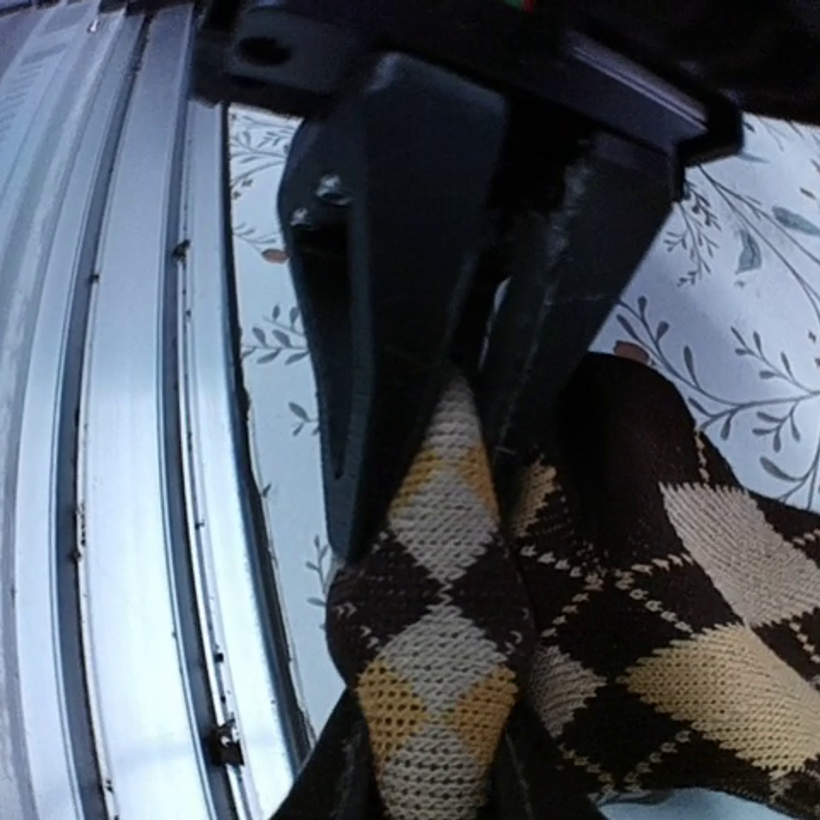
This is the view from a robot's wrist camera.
[request] The metal rail @ (x=118, y=429): offset from the fingertips, in the hand frame? A rough figure will do. Write numbers in words.
[reply] left: eight centimetres, up: three centimetres, forward: five centimetres
[request] Left/right offset of the socks @ (x=697, y=634) with respect to the end effector? A rough figure will do. Write numbers in words.
[reply] right: five centimetres
[request] The socks @ (x=697, y=634) - up or down from the tool axis in the wrist image?
[reply] up
